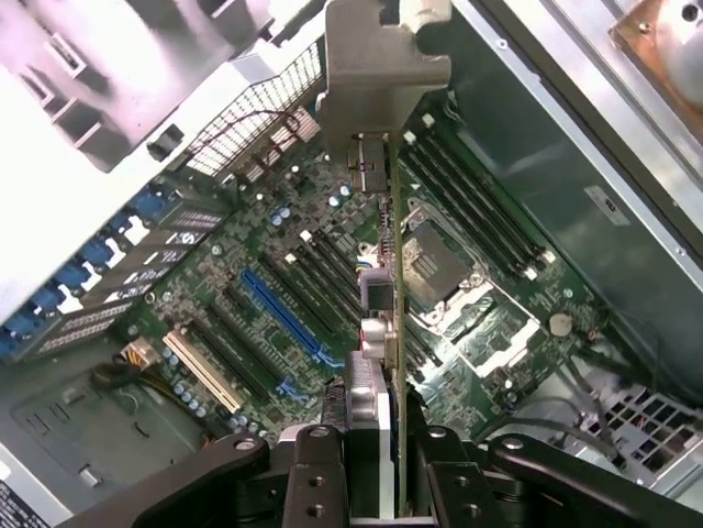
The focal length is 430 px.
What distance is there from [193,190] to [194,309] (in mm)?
123

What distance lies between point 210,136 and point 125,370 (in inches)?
7.67

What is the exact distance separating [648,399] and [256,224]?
0.357m

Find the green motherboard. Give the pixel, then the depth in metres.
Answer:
(276, 286), 0.364 metres

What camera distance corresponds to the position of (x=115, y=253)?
25.5 centimetres

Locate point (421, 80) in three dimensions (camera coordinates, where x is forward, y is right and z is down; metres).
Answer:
(0.092, 0.015, -0.040)

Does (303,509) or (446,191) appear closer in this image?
(303,509)

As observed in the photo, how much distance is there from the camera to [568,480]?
8.7 centimetres

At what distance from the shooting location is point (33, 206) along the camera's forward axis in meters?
0.379

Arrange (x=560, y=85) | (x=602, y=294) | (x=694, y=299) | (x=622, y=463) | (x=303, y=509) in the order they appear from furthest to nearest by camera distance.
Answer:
1. (x=602, y=294)
2. (x=622, y=463)
3. (x=694, y=299)
4. (x=560, y=85)
5. (x=303, y=509)

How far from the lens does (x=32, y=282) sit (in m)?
0.215

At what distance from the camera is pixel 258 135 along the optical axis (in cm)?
32.1

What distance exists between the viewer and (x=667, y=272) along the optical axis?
9.21 inches

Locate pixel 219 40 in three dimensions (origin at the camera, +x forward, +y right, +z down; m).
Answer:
(0.368, -0.113, -0.196)

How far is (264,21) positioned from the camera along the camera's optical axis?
1.209 ft

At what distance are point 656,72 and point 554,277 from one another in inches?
8.00

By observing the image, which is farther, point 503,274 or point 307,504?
point 503,274

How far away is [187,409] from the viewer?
1.206 ft
